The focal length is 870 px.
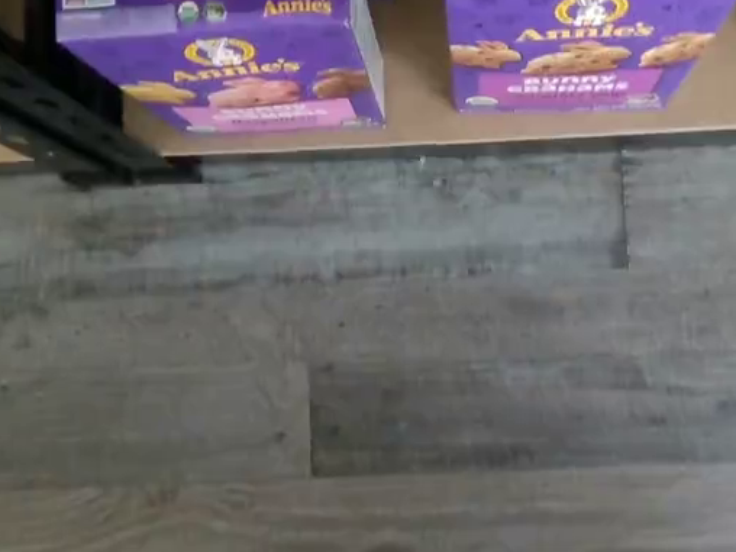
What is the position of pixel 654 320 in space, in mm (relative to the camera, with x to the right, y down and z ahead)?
(208, 33, 629)

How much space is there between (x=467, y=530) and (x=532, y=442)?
8.0 centimetres

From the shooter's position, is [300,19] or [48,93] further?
[48,93]

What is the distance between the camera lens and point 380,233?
2.176 feet

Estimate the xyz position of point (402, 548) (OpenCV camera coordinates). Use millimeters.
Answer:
(25, 198, 634)

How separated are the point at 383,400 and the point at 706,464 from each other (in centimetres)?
23.5

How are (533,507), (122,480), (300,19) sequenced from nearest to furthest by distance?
(300,19)
(533,507)
(122,480)

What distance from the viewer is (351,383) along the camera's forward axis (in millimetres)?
652

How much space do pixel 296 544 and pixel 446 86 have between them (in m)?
0.347

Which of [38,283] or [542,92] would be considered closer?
[542,92]

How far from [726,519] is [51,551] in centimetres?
49.5

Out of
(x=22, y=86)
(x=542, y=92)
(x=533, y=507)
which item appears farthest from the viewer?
(x=533, y=507)

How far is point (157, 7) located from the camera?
40.9 cm

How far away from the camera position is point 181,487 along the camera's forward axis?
26.04 inches

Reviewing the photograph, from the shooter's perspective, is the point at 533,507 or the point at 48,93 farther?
the point at 533,507

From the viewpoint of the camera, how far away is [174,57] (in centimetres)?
44.1

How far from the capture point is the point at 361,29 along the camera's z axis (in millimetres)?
448

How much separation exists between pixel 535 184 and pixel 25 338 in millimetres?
409

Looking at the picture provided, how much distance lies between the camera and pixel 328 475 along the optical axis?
25.49 inches

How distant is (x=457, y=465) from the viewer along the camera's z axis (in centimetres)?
63.5

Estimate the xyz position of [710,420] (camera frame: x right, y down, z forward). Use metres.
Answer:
(0.244, 0.103, 0.615)

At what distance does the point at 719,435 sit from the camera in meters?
0.613

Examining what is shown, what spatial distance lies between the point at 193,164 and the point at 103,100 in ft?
0.321
